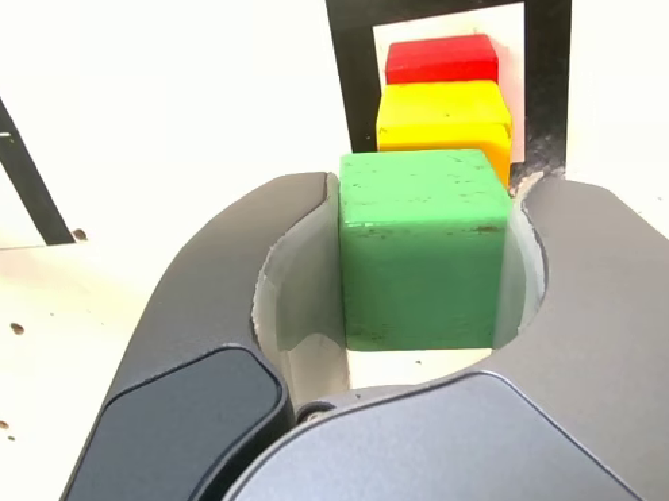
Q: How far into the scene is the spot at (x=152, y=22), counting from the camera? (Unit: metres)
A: Its depth is about 0.229 metres.
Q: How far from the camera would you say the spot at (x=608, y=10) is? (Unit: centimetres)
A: 20.3 centimetres from the camera.
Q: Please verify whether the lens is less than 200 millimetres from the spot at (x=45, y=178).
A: No.
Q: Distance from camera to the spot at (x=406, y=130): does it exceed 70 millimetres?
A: Yes.
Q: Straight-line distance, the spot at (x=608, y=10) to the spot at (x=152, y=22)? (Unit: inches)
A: It comes to 7.6 inches.
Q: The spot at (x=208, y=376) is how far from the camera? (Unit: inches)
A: Looks like 2.8 inches.
